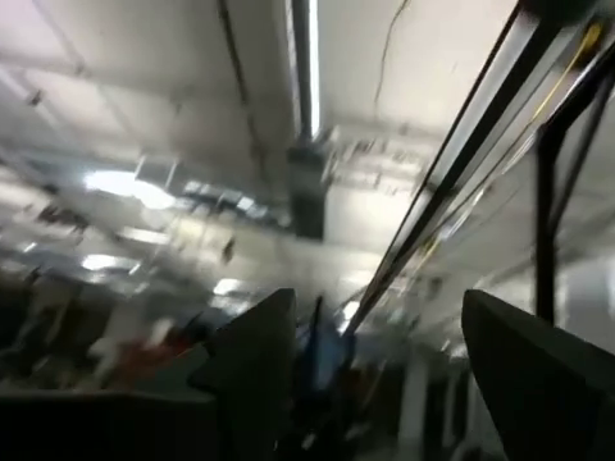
nearer of the point at 147,412 and the point at 188,368 - the point at 147,412
the point at 528,355 observed depth - 7 cm
the point at 525,384 → the point at 188,368 length - 6 cm
the point at 529,425 camera distance - 7 cm
